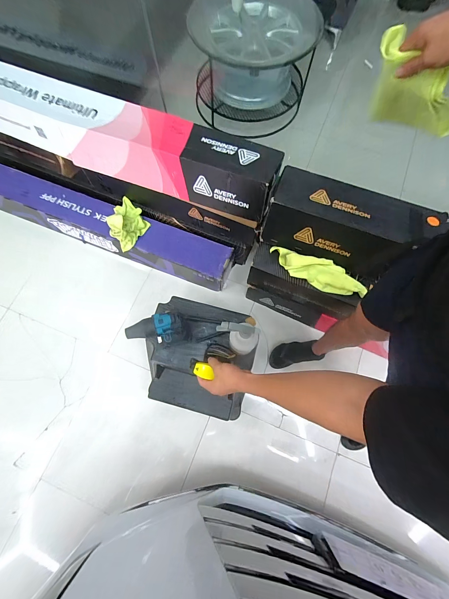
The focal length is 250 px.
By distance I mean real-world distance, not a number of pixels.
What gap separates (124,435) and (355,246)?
1299 millimetres

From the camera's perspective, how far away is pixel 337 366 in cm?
124.4

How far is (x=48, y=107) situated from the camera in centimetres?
100.8

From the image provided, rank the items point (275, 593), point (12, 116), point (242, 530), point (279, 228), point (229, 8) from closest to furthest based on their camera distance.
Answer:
point (275, 593), point (242, 530), point (279, 228), point (12, 116), point (229, 8)

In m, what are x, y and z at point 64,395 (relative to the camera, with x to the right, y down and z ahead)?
(-0.790, 0.471, 1.238)

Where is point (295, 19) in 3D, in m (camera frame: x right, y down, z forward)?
(0.408, -1.601, 1.438)

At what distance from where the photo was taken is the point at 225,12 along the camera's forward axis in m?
1.481

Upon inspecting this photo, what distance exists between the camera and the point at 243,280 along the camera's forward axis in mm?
1439

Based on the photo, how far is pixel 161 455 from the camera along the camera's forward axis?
1162mm

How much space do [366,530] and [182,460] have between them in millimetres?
798

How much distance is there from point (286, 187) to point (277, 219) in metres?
0.113

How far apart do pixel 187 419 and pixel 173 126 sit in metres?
1.245

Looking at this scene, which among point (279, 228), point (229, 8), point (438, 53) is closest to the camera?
point (438, 53)

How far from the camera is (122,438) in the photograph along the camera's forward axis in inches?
47.20

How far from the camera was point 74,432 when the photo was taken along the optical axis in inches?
46.99

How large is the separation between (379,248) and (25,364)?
65.82 inches

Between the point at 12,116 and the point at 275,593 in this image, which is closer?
the point at 275,593

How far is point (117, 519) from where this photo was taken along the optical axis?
2.729 ft

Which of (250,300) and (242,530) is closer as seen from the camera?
(242,530)

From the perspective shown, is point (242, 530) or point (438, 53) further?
point (242, 530)

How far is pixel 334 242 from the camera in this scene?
35.80 inches

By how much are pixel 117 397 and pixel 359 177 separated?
1.938 metres

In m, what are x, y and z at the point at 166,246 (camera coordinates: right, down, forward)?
(-0.294, -0.267, 1.264)
